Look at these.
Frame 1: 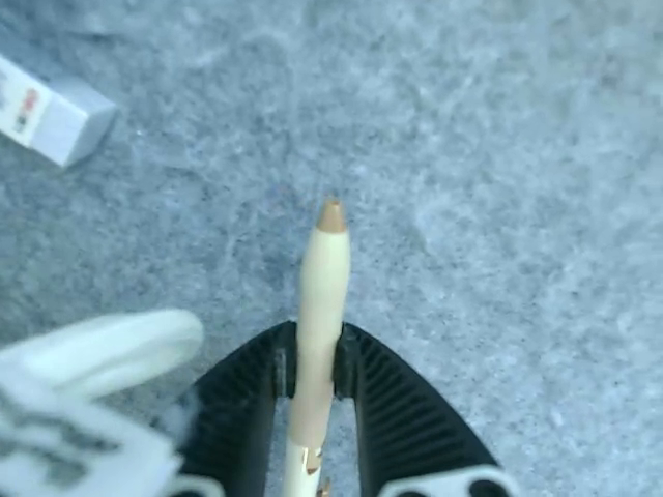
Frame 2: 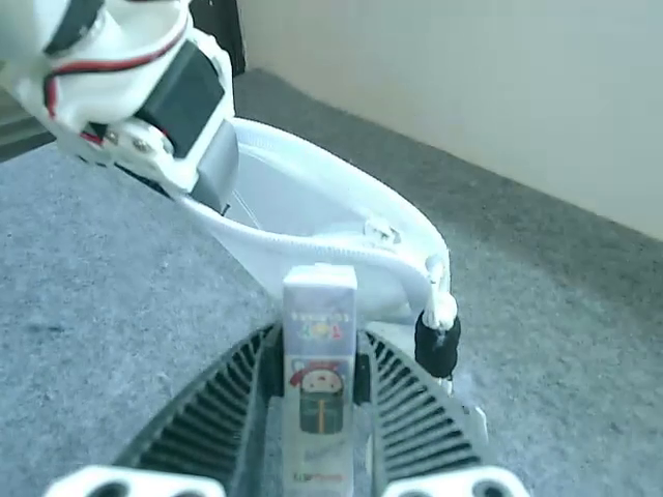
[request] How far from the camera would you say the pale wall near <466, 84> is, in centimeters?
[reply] About 48.4 centimetres
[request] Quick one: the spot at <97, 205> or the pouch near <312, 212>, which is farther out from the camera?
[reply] The spot at <97, 205>
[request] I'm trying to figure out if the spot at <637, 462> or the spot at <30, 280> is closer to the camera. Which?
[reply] The spot at <637, 462>
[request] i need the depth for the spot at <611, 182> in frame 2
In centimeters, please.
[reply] About 43.0 centimetres
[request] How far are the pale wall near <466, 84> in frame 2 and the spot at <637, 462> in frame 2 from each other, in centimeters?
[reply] About 36.5 centimetres
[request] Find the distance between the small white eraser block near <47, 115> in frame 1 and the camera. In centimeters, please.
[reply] About 10.6 centimetres
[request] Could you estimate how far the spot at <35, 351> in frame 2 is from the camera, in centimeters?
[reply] About 34.9 centimetres
